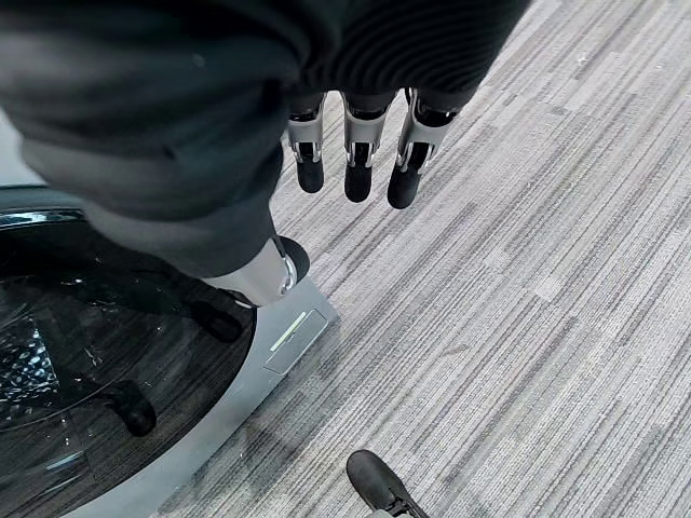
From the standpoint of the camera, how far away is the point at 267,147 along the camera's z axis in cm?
6.2

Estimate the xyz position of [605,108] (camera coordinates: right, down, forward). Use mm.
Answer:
(668, -403, 827)

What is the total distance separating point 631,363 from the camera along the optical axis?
0.602 metres

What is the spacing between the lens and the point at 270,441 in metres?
0.700

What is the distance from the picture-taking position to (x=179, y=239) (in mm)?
65

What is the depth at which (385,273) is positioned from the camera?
79.2cm

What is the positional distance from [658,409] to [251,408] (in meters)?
0.715

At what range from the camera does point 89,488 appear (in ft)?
1.558

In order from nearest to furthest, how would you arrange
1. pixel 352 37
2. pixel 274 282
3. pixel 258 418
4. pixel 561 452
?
1. pixel 352 37
2. pixel 274 282
3. pixel 561 452
4. pixel 258 418

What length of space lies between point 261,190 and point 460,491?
0.689 m

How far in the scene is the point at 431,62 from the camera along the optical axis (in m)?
0.071

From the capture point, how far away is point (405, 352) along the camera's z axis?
2.310 feet

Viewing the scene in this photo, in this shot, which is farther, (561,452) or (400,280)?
(400,280)

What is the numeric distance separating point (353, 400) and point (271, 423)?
179 millimetres

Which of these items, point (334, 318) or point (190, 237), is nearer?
point (190, 237)

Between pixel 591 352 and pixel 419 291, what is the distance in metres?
0.322

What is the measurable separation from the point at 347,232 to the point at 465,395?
45.4cm

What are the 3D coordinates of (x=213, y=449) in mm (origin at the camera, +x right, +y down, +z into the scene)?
(-225, 340, 672)

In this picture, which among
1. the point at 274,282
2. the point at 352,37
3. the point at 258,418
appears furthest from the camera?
the point at 258,418

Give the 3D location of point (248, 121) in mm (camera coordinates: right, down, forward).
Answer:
(-13, -24, 55)

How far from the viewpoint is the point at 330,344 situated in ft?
2.470

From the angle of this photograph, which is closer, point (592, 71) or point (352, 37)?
point (352, 37)

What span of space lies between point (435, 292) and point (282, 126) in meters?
0.719
